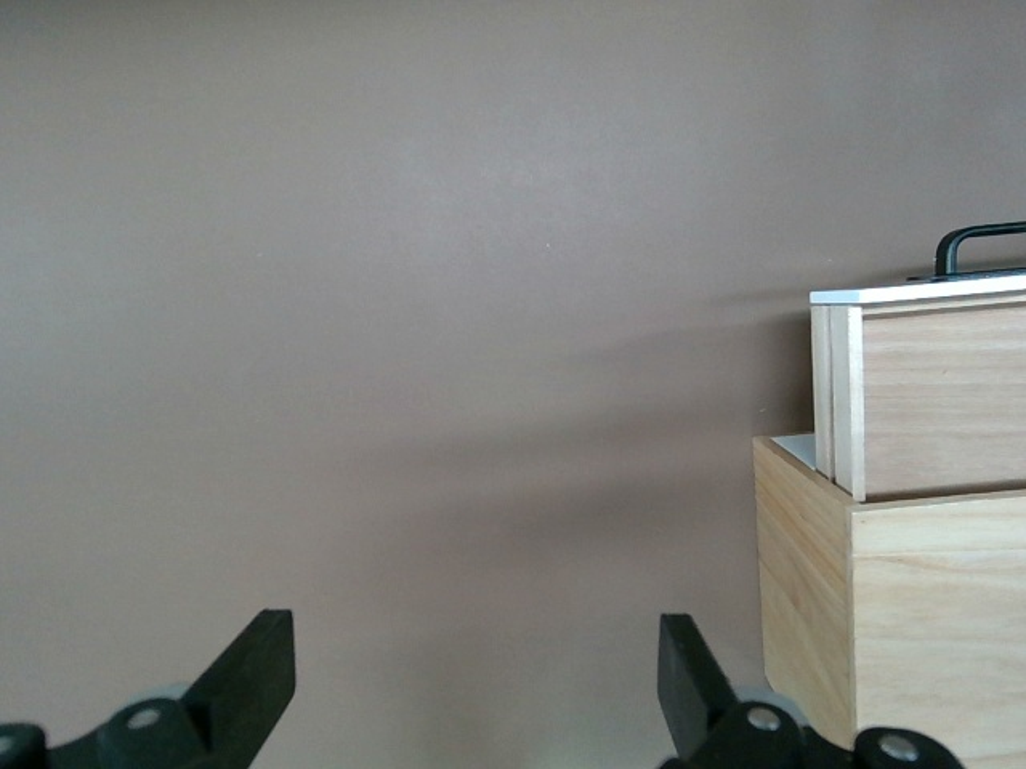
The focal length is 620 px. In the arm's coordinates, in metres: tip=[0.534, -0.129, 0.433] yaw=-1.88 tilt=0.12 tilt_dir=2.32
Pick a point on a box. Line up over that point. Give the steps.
Box: pixel (917, 361)
Where the gripper would land: (535, 365)
Error right in the image ~ 0.281 m
Error up in the image ~ 0.023 m
Image right, in the arm's axes = (cos(yaw), sin(yaw)) = (cos(-1.88), sin(-1.88)) = (-0.304, -0.953)
Image up, in the arm's axes = (-sin(yaw), cos(yaw)) = (0.953, -0.304)
Move = error right * image right + error up * image up = 0.281 * (-0.304, -0.953) + 0.023 * (0.953, -0.304) = (-0.064, -0.275) m
Target = tip + move = (0.534, -0.129) + (-0.064, -0.275) = (0.470, -0.404) m
Length of the move = sqrt((-0.064)**2 + (-0.275)**2) = 0.282 m
Lined up before the move (within 0.02 m)? 0.282 >= 0.02, so no
